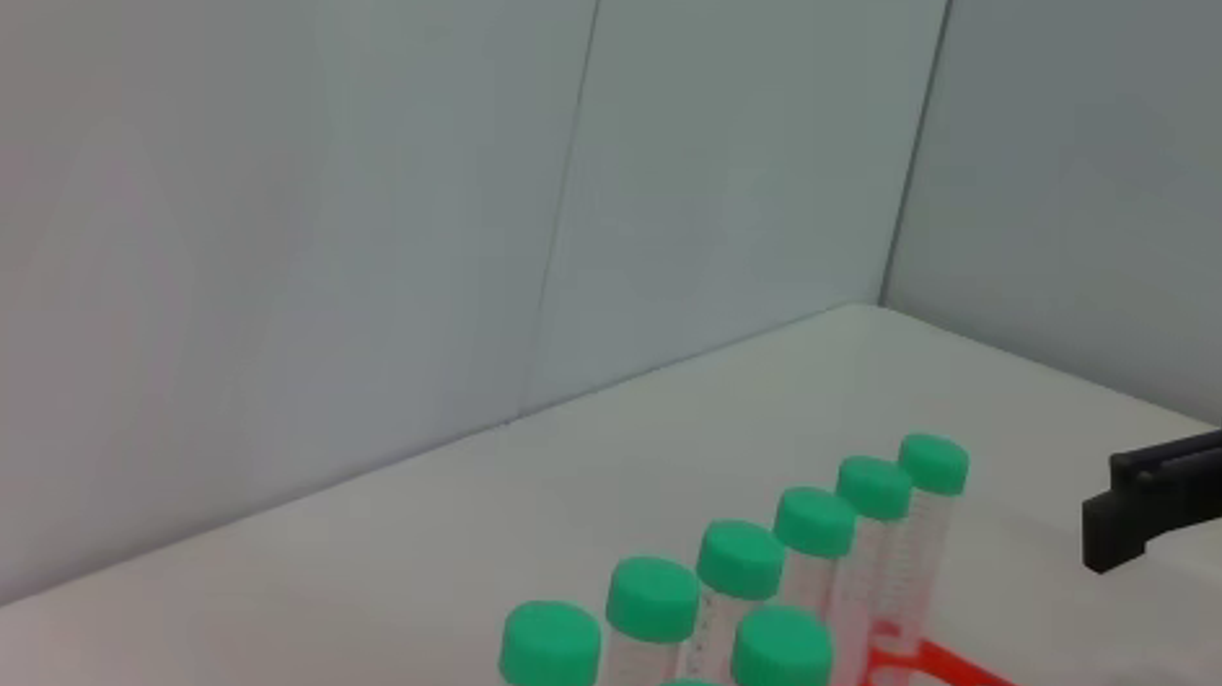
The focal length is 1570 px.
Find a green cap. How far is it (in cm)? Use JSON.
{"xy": [552, 640], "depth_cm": 31.7}
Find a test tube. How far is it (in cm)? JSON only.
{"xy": [651, 594], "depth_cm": 34.5}
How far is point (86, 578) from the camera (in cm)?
52.7
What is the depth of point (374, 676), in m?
0.50
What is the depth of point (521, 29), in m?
0.66
